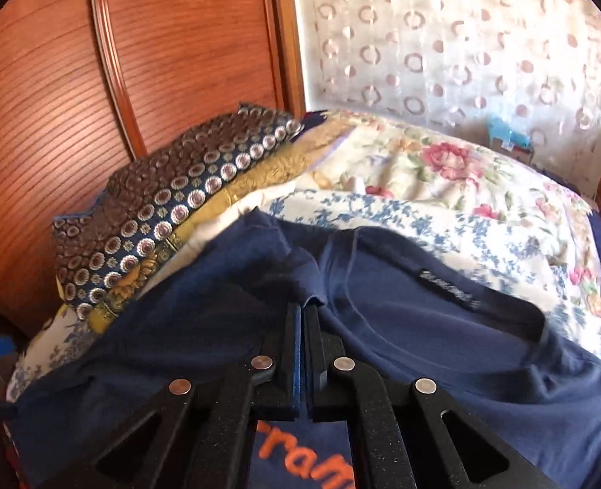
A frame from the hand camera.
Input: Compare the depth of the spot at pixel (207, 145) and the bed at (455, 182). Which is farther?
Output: the bed at (455, 182)
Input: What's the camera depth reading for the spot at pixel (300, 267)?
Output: 18.1 cm
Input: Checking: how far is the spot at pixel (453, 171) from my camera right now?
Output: 79.7 cm
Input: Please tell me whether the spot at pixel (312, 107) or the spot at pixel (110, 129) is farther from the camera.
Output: the spot at pixel (312, 107)
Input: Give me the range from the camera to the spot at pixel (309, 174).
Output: 78.0 cm
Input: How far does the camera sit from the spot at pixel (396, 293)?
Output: 19.9 cm
